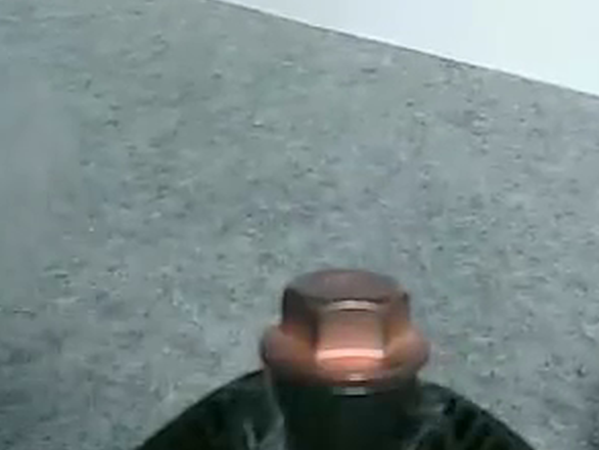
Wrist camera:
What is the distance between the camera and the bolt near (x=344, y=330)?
I'd say 0.109 meters.

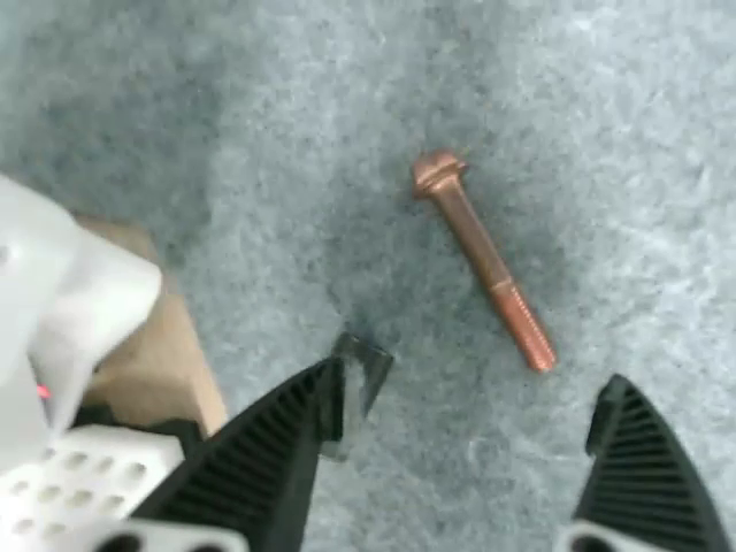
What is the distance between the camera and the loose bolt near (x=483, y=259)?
I'd say 0.154 meters.

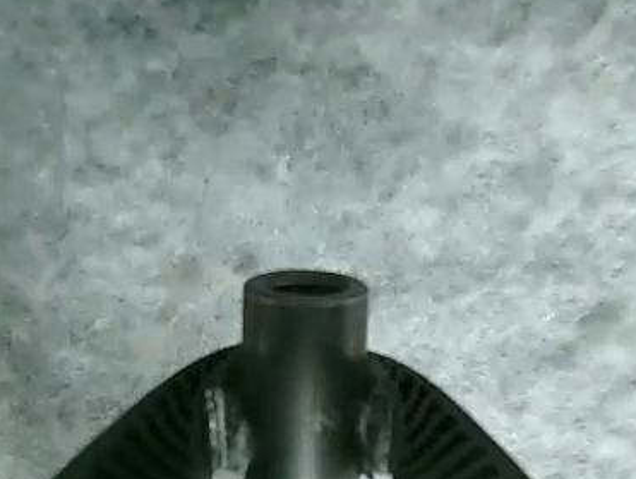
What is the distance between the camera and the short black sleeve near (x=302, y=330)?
I'd say 0.108 meters.

